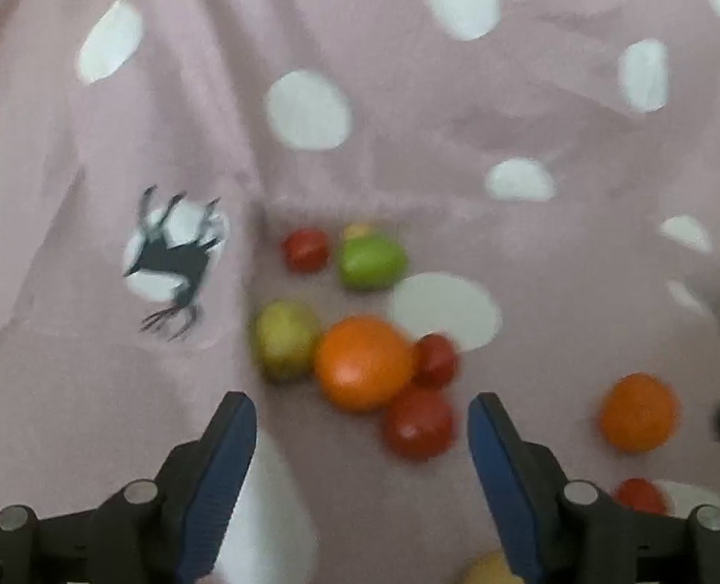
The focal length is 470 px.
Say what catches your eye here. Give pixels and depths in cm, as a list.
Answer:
- yellowish fruit (491, 583): 13.3 cm

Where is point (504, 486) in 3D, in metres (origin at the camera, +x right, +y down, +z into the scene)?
(0.029, 0.039, 0.084)

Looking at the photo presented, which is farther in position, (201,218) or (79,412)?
(201,218)

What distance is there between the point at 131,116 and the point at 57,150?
0.062 metres

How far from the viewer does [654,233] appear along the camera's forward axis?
0.396 metres

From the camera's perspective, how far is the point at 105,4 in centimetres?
27.4

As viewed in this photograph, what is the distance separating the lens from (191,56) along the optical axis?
286mm

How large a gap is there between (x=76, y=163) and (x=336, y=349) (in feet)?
0.765

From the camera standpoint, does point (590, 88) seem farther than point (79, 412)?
Yes

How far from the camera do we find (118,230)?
26.5cm

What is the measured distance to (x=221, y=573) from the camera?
0.465 ft

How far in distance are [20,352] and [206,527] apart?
0.199 meters

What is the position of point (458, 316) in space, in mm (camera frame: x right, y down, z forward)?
(59, 15, 271)

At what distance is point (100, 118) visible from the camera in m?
0.277

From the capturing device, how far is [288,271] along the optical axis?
0.924 ft

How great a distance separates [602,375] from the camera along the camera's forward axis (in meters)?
0.240

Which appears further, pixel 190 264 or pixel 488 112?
pixel 488 112

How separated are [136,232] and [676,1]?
0.515 metres
